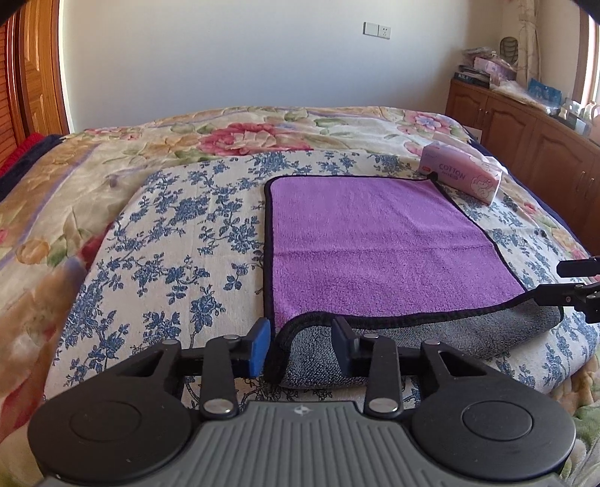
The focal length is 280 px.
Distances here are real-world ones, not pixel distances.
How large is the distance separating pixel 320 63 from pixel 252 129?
1.047 meters

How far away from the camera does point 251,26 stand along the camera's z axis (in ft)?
3.647

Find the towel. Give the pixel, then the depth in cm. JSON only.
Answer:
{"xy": [379, 244], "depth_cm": 29.8}

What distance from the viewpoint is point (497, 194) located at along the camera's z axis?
1.505 feet

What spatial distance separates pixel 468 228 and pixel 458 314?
17.3 centimetres

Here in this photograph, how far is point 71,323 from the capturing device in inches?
7.57

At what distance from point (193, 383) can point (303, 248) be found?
17.0cm

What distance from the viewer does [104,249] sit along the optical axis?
10.85 inches

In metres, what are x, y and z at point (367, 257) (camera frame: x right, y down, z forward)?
(0.066, -0.002, 0.280)

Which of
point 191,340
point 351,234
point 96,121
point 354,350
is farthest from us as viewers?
point 96,121

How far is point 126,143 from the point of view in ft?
1.997

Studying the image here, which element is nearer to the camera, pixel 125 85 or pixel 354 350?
pixel 354 350

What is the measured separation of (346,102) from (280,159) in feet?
4.388

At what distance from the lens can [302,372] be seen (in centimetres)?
16.6

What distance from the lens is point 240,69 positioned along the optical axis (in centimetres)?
128.4

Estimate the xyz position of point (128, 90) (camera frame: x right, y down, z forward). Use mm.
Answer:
(-1042, -1014, 1192)

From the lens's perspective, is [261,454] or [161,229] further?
[161,229]

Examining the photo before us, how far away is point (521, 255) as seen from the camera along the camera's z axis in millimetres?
312
